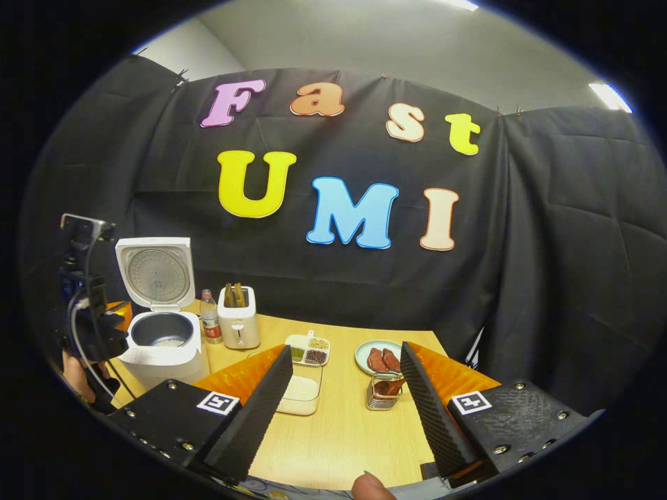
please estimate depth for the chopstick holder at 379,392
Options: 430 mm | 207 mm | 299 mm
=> 430 mm
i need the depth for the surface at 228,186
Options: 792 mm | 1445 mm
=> 792 mm
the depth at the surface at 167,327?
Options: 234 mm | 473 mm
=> 473 mm
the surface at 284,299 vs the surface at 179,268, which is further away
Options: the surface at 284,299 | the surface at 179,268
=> the surface at 284,299
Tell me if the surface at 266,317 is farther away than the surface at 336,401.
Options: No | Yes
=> Yes
